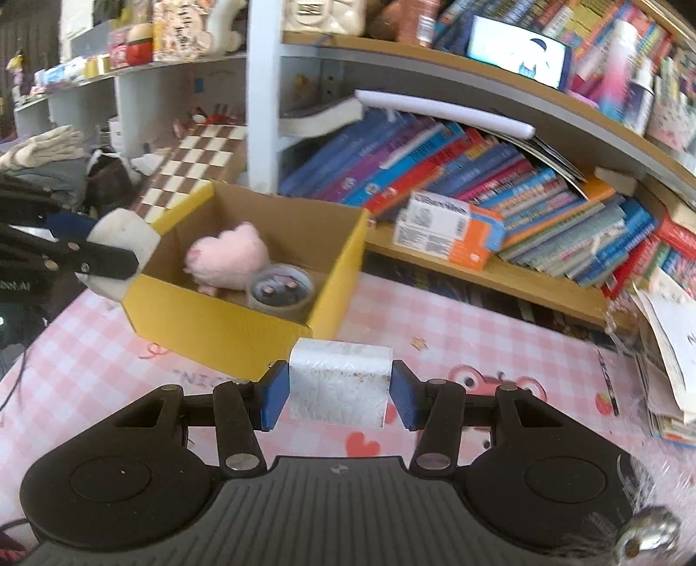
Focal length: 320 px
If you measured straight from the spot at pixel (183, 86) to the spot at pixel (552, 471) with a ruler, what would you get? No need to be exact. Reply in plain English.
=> Straight line: 933 millimeters.
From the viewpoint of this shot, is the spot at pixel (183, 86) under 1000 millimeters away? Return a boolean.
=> True
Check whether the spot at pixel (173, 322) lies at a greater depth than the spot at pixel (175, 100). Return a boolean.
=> False
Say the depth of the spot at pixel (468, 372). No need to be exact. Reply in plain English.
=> Somewhere near 365 millimeters.
